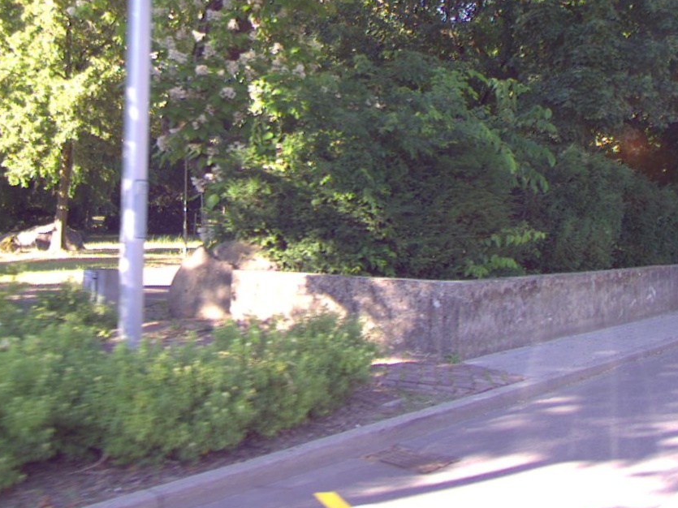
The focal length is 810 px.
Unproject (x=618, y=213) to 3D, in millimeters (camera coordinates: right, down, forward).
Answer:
(5101, -759, 16254)

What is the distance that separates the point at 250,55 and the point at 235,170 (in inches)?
101

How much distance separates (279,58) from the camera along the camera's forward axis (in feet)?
39.4

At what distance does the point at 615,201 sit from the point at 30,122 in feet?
45.8

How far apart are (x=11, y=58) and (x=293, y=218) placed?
52.6 ft

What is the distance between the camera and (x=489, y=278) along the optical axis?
9.18m

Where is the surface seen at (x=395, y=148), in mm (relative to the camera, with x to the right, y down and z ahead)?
(657, -1261, 10202)

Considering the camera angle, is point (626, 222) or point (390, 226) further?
point (626, 222)

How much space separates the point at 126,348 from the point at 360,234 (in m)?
3.62

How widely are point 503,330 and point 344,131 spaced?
3.05 m

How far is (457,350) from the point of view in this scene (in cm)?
876

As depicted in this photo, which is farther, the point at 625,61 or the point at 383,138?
the point at 625,61

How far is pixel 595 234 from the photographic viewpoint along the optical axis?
15.6m

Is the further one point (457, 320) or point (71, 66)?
point (71, 66)

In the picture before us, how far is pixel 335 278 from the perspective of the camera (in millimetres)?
8949

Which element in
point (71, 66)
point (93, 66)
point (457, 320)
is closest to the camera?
point (457, 320)

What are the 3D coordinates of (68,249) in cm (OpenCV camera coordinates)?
(-830, -10, 2387)

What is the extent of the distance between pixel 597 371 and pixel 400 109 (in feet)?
11.9

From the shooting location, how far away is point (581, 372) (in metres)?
8.87

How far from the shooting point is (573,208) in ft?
49.3

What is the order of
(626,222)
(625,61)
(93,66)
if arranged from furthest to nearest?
1. (93,66)
2. (626,222)
3. (625,61)

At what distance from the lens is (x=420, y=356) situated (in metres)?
8.51

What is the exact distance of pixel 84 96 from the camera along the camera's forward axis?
2071cm
